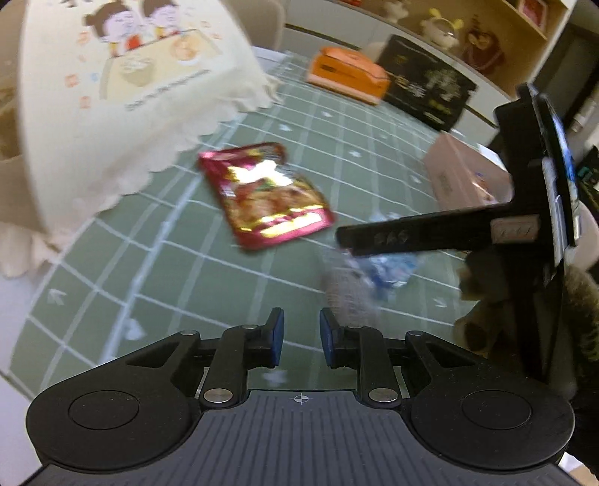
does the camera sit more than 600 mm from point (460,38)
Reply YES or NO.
YES
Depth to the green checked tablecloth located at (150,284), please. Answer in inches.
7.1 in
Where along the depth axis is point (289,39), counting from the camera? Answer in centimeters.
104.8 cm
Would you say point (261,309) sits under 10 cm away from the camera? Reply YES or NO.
NO
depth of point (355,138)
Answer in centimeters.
39.2 cm
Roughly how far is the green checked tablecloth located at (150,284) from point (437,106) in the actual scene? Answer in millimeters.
662 mm
